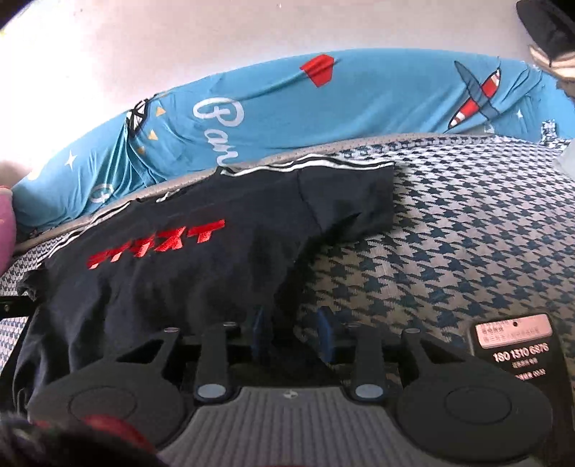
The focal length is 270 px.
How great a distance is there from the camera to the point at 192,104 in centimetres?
38.2

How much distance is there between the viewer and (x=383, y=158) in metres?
0.346

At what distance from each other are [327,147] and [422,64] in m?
0.244

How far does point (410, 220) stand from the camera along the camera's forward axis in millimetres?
240

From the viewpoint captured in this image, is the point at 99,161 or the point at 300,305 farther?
the point at 99,161

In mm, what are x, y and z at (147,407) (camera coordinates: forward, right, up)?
(46, -32, -35)

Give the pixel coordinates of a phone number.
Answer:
(518,356)

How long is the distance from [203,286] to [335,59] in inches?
15.54

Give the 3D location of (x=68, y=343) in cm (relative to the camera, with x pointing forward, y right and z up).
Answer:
(19.8, -23.5, -10.0)

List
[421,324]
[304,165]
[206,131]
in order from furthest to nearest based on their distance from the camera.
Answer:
[206,131], [304,165], [421,324]

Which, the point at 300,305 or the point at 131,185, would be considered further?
the point at 131,185

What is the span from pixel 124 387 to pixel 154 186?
1.464 feet

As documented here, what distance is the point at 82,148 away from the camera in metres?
0.408

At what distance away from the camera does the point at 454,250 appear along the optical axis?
197mm

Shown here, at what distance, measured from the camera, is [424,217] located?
23.8 cm

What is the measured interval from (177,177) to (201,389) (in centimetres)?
43.8

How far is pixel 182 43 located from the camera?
380 millimetres

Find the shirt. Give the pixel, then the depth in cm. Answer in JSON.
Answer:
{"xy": [187, 273], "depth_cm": 24.1}

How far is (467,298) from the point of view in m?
0.162
